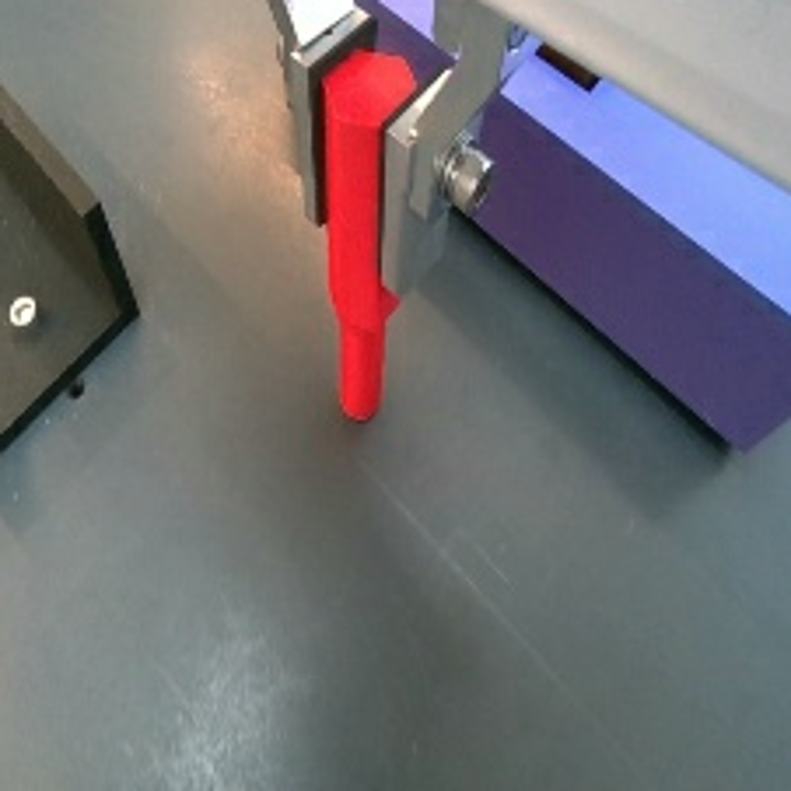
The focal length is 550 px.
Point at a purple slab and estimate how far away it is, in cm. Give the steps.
Location: (701, 330)
Endpoints: (590, 319), (670, 226)
Size in pixels = √((670 − 590)² + (319 − 226)²) = 123 px
Physical size ≈ 4.3 cm
Depth = focal length × physical size / size in pixels = 550 × 4.3 / 123 = 19.2 cm
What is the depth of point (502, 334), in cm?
21.5
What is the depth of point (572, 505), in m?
0.189
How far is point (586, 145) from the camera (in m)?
0.182
